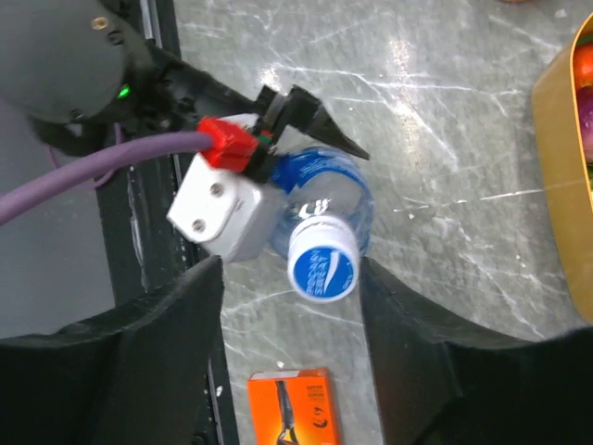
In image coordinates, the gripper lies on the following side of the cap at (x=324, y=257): left.
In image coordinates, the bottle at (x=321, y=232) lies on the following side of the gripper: right.
